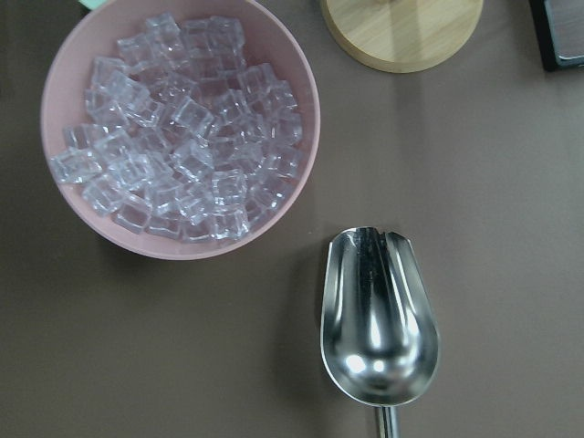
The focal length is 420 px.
Operator: Along the viewing direction, how far away is pixel column 250, row 65? No need to be exact. Spell it out.
Robot: thirty-five centimetres
Operator: Along the viewing direction, how far away is pixel column 330, row 402? No need to be exact. Spell it out.
Robot: thirty-nine centimetres
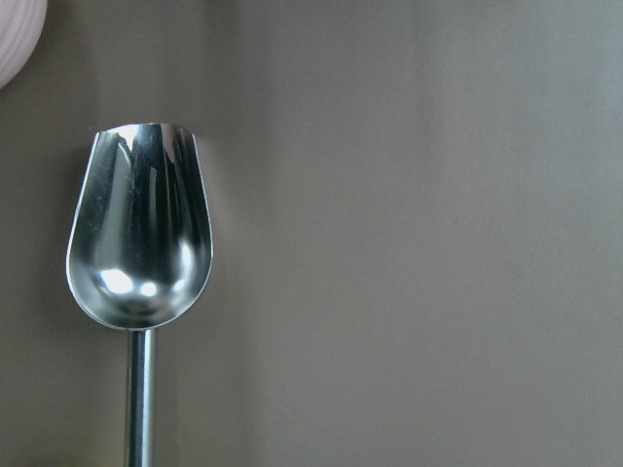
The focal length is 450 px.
Operator: Along the viewing direction, how far away is pixel column 310, row 86? No need to be exact. Spell it out.
Robot: thirty-three centimetres
Operator: Along the viewing direction, how far away is pixel column 47, row 437? No need to be exact. Spell it out.
Robot: thirty-four centimetres
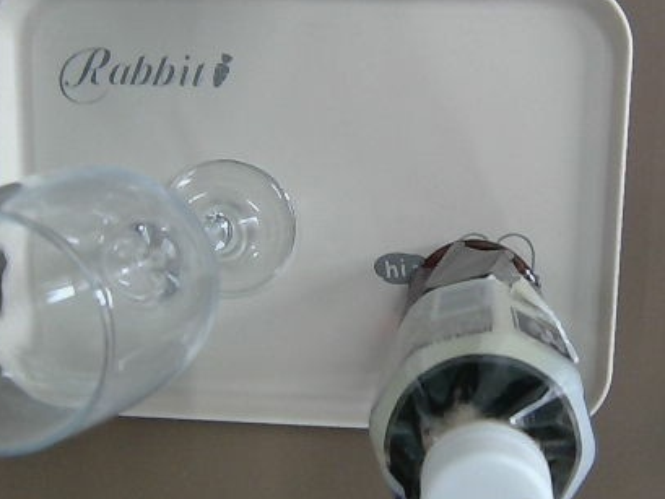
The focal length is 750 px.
Operator: Along the viewing direction, how far away is pixel column 630, row 446? No need to be exact. Spell it out.
Robot: thirty-seven centimetres
Operator: Along the viewing direction, how far away is pixel column 604, row 322? No need to be exact. Spell it out.
Robot: thirty-six centimetres
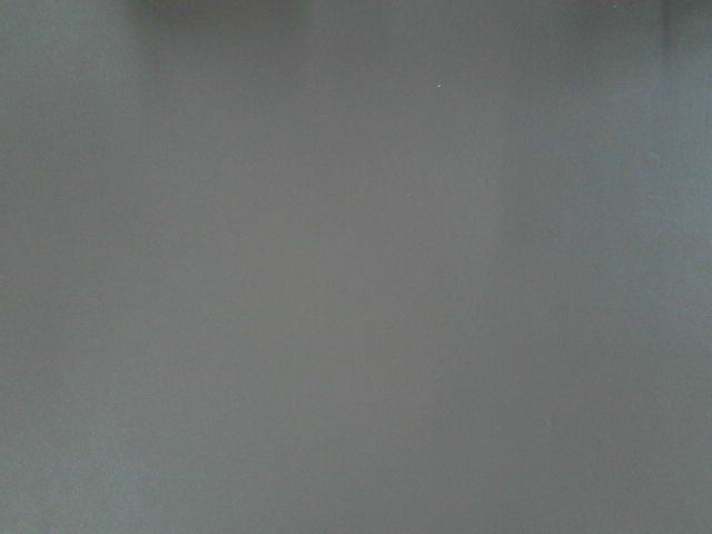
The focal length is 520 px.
Operator: Along the viewing direction, how far away is pixel column 326, row 302? No need to be exact. Spell it out.
Robot: thirty-three centimetres
Operator: Along the viewing direction, how far away is pixel column 315, row 185? No need to be exact. Spell it out.
Robot: thirty-three centimetres
